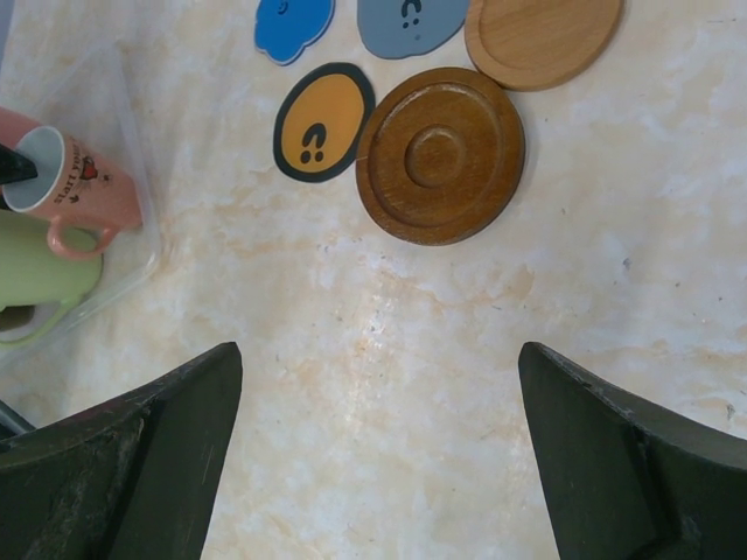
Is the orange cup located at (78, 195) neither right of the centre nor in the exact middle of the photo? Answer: yes
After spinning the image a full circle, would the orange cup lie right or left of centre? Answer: left
